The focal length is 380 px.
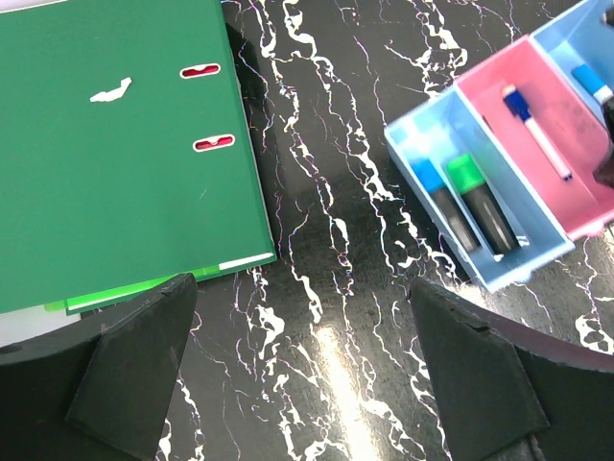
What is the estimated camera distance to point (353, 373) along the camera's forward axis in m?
0.391

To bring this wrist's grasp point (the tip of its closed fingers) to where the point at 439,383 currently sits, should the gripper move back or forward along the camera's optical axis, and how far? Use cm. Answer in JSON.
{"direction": "back", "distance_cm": 3.0}

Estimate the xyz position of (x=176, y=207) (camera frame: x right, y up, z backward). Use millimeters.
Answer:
(-125, 25, -352)

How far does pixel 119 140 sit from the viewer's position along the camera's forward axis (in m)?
0.364

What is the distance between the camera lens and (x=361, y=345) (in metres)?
0.393

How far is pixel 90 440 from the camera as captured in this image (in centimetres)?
7.8

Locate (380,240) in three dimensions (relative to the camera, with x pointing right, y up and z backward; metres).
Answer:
(0.077, -0.007, -0.402)

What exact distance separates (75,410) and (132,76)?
1.262ft

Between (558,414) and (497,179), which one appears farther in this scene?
(497,179)

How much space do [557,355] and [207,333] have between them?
403mm

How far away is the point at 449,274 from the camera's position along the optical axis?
0.383m

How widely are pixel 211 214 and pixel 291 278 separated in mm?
118

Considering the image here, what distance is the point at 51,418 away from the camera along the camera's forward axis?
66 mm

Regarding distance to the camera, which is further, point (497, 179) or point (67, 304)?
point (67, 304)

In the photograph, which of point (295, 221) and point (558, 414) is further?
point (295, 221)

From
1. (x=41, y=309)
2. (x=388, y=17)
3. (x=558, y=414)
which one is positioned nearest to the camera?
(x=558, y=414)

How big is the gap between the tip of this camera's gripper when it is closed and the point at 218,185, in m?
0.233

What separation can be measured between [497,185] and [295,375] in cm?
28.2

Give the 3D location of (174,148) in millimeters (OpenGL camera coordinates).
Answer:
(-131, 83, -363)

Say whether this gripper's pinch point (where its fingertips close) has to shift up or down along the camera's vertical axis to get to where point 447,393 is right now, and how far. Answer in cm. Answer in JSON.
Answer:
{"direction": "down", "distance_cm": 2.9}

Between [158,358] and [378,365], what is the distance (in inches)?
12.42

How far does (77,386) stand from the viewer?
0.072 m

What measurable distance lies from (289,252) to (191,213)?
119 mm

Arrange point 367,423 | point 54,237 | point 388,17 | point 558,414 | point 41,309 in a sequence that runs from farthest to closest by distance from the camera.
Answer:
1. point 41,309
2. point 388,17
3. point 367,423
4. point 54,237
5. point 558,414

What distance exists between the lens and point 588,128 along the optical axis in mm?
325

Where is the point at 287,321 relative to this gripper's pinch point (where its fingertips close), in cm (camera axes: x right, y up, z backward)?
(-2.1, -7.6, -26.3)

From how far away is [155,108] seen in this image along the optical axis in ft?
1.214
